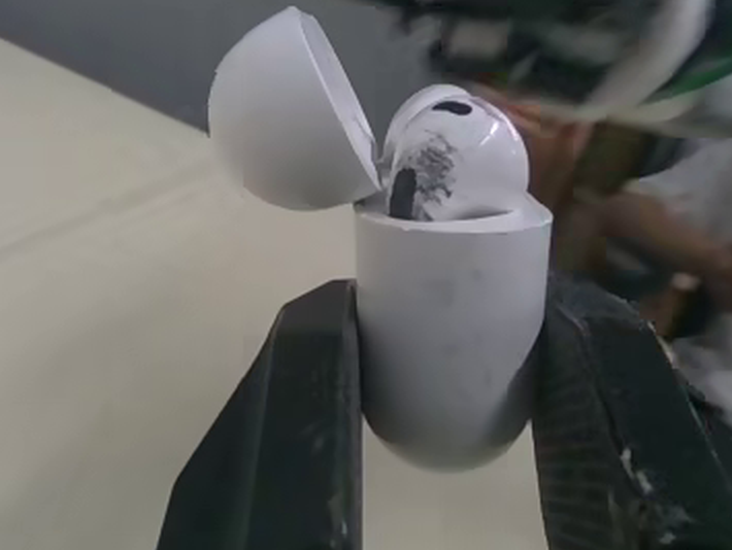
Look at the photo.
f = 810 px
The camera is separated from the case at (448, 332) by 0.079 m.
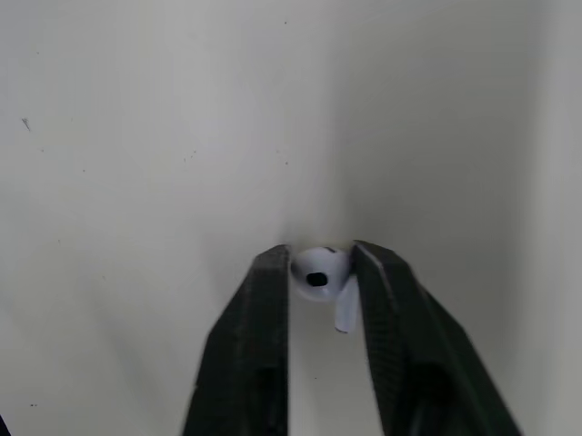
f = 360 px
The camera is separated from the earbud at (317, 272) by 0.094 m.
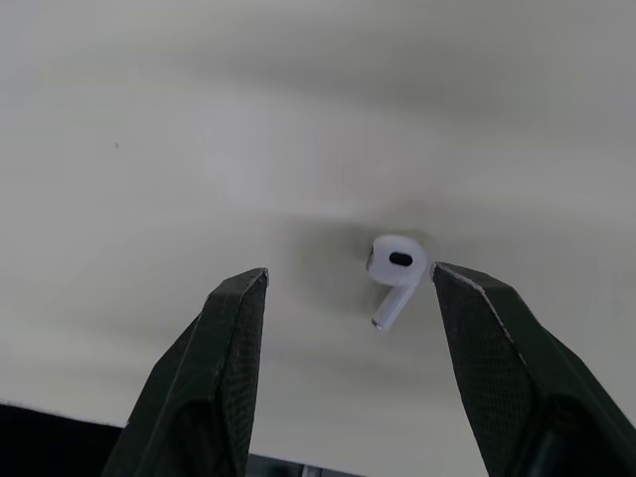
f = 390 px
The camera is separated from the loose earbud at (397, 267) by 0.113 m.
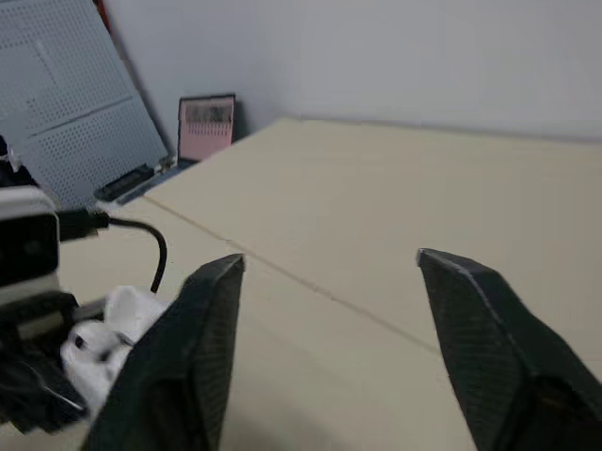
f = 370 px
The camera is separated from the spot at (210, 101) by 1.100 m.
